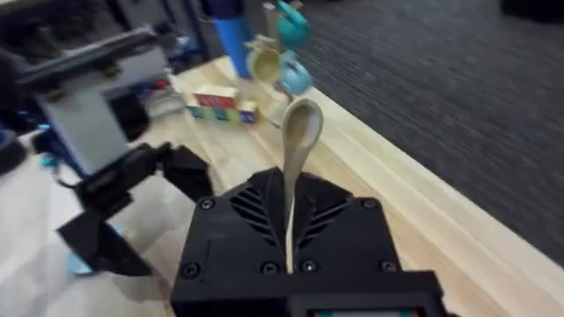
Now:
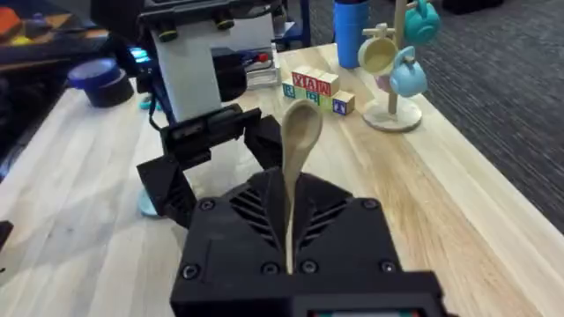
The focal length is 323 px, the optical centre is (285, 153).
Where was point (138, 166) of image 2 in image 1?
[58, 230]
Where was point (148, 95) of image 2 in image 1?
[46, 154]
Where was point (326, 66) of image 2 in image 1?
[225, 79]
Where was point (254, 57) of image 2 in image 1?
[152, 86]
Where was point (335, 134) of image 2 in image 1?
[249, 143]
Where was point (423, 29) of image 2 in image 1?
[296, 34]
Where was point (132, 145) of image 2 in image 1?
[42, 209]
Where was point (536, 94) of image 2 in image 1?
[415, 58]
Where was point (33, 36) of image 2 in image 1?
out of view
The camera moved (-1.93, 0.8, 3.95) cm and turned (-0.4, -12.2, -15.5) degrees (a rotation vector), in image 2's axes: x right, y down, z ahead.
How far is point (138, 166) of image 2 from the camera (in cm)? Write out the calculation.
In image 1: (58, 230)
Lens distortion: small
Corrected for the turn = (58, 230) rotated by (0.4, 12.2, 15.5) degrees = (138, 171)
Parallax in y = 171 - 166 = 5 px, too small to triangulate
Estimated depth: about 35.0 cm
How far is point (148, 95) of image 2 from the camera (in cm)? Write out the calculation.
In image 1: (46, 154)
Lens distortion: small
Corrected for the turn = (46, 154) rotated by (0.4, 12.2, 15.5) degrees = (146, 104)
Parallax in y = 104 - 95 = 9 px, too small to triangulate
Estimated depth: about 72.8 cm
